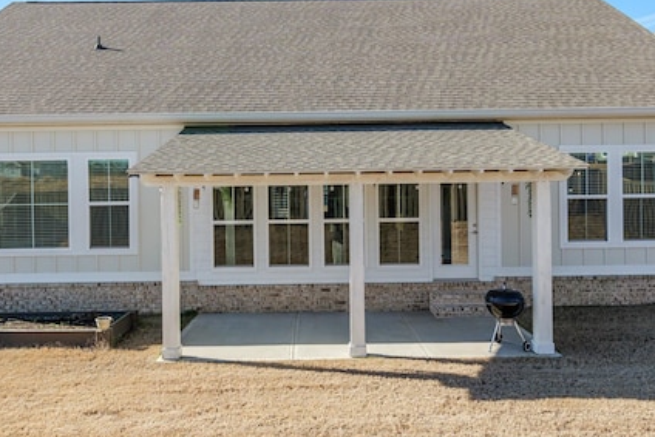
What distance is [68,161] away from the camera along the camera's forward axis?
9235mm

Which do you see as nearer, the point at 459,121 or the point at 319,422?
the point at 319,422

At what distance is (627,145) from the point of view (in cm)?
939

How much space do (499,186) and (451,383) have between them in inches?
173

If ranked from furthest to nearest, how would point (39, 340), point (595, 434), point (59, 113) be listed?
point (59, 113)
point (39, 340)
point (595, 434)

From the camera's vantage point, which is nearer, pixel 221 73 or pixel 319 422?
pixel 319 422

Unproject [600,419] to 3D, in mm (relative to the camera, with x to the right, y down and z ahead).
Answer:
(2439, 1790, 5065)

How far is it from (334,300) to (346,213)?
1.51 metres

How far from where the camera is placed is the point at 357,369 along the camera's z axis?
6.59 m

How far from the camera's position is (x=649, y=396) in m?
5.63

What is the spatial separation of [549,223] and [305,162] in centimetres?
325

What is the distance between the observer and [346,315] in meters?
9.29

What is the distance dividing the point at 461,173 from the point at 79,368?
5291mm

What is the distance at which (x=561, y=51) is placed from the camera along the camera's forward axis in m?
11.0

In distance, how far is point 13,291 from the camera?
30.7 ft

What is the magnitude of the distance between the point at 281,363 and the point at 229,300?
2915mm

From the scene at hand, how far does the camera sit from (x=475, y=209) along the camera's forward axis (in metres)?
9.53

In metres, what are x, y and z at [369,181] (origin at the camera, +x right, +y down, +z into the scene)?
(0.54, -0.49, 7.06)

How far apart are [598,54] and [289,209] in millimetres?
6886

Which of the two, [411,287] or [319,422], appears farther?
[411,287]

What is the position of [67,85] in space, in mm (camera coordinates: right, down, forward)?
(-4771, -2437, 9798)

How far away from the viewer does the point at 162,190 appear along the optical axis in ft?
23.3

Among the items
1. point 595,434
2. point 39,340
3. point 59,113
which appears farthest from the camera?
point 59,113
